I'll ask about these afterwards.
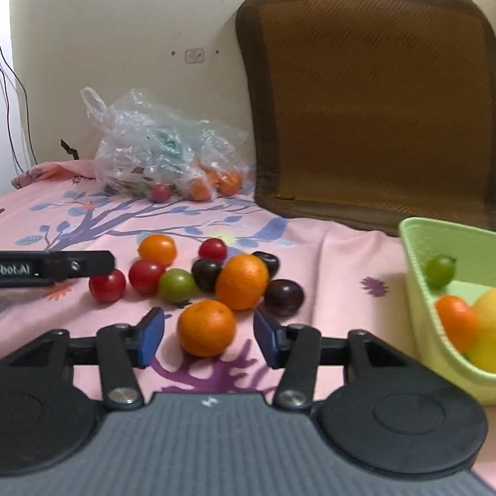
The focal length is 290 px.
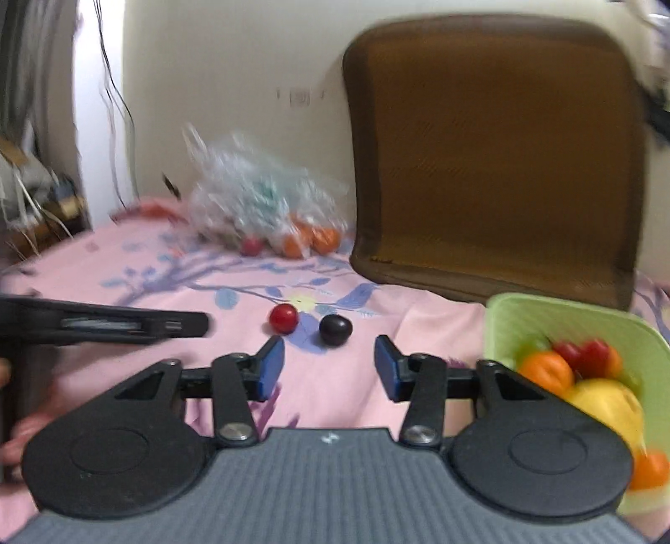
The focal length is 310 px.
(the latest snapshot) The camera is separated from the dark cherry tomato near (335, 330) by 23.7 centimeters.
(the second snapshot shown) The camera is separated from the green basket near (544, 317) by 19.9 centimeters.
